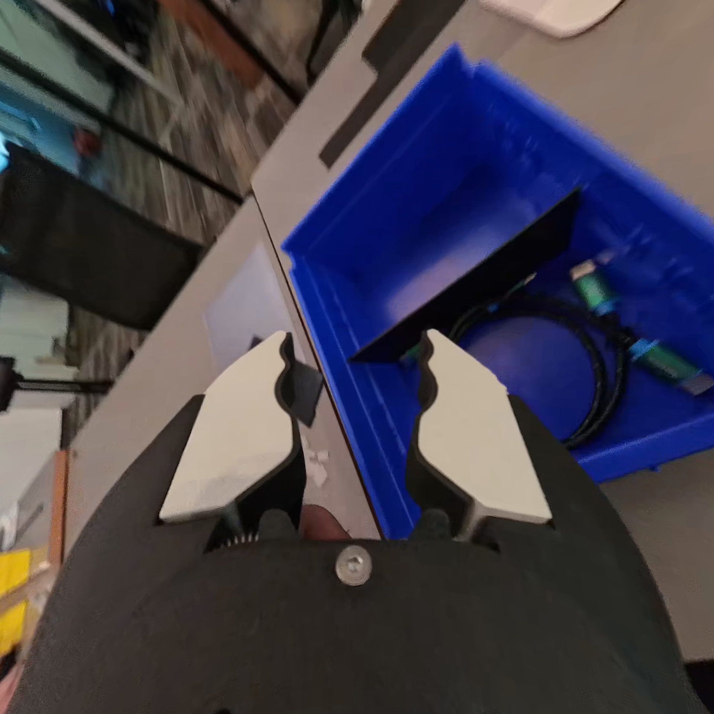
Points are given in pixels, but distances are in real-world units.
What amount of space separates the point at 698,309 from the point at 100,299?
52.35 inches

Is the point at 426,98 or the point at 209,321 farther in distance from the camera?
the point at 209,321

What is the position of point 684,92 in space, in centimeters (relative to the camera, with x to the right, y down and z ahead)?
(23.3, -18.9, 21.3)

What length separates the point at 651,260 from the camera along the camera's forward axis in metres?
0.164

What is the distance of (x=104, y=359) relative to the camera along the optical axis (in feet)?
11.209

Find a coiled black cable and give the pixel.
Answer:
[602, 378]

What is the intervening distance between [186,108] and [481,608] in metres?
4.264

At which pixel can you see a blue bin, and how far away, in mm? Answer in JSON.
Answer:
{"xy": [386, 193], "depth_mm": 286}

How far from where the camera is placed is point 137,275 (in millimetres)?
932

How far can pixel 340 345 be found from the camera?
273mm

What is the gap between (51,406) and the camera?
3.894 meters

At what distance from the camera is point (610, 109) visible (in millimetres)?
239

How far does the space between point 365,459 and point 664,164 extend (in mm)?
299

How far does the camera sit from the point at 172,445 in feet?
0.243

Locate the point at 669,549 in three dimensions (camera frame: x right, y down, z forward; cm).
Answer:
(19.3, 11.9, 18.5)

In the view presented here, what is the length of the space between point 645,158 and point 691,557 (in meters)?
0.270

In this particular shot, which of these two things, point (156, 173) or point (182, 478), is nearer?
point (182, 478)

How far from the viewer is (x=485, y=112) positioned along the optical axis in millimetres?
229

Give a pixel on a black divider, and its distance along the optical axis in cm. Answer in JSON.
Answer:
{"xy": [483, 278], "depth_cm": 22.3}
